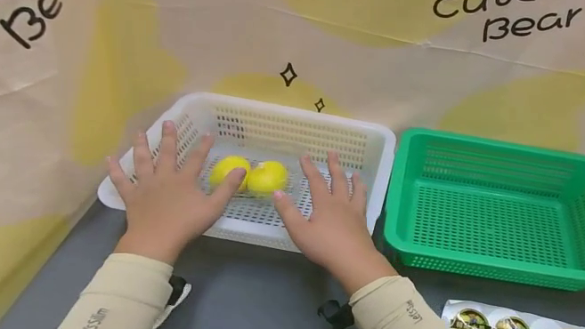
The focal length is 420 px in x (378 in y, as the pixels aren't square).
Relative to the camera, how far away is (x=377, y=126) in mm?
684

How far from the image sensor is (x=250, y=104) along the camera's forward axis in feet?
2.388

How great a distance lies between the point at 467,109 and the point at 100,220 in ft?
1.933

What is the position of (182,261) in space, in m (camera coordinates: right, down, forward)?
(-0.146, 0.148, 0.619)

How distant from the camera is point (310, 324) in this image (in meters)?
0.506

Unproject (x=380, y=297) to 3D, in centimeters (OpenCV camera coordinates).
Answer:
(8.1, 14.2, 38.9)

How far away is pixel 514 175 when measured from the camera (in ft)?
2.209

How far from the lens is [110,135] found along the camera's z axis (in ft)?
2.246

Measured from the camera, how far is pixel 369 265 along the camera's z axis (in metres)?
0.428

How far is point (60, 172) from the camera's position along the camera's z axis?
62.0 cm

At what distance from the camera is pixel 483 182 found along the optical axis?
702 mm

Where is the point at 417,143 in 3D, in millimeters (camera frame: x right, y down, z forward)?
(197, -40, 656)

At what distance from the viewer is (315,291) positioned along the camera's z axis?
536mm
